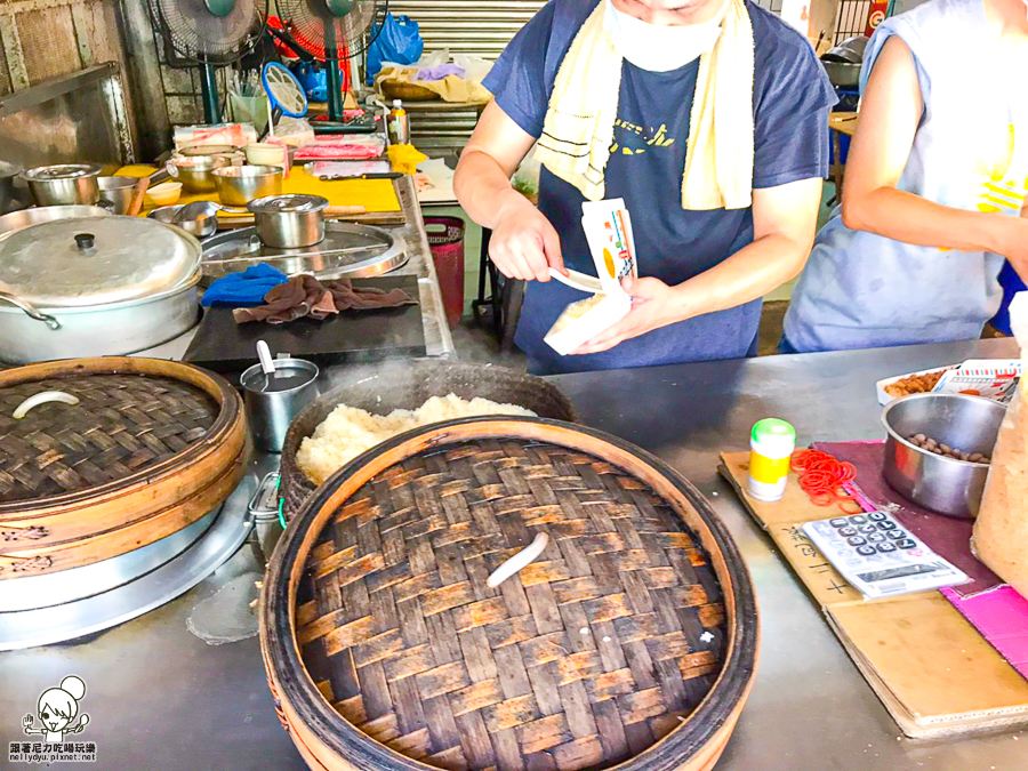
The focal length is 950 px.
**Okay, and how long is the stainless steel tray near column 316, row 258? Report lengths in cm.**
39 centimeters

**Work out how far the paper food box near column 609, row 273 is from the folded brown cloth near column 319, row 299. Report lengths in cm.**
50 centimeters

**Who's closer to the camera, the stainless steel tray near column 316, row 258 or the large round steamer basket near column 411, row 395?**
the large round steamer basket

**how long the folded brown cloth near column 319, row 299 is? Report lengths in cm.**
27 centimeters

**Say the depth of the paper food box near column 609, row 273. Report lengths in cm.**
116 centimeters

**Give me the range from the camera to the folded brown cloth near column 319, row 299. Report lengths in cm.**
145 centimeters

